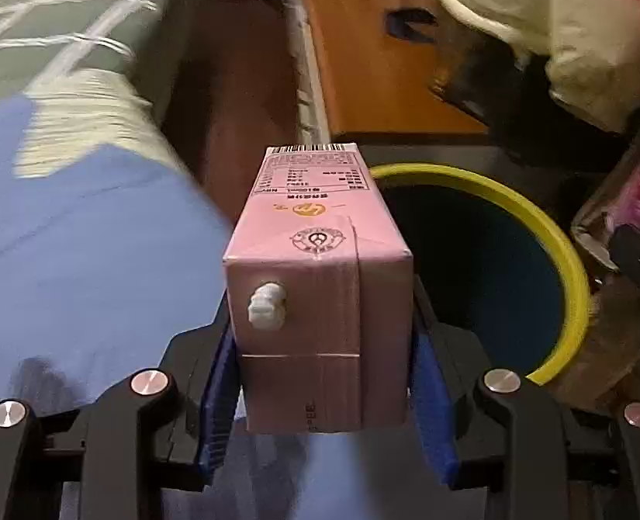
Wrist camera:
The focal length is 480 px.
[request] Now find how far the surface at column 437, row 236 is from the surface at column 378, row 125. (in centimeters)
[reply] 30.0 centimeters.
[request] the depth at the surface at column 13, row 281, in centimeters?
[reply] 24.3 centimeters.
[request] So how far away from us is the surface at column 561, row 19 in this picture, in centimeters?
[reply] 31.8 centimeters.
[request] I'd like to know how much farther the surface at column 378, row 125 is than the surface at column 10, row 382 from where the camera is. (in centimeters)
[reply] 49.3 centimeters.
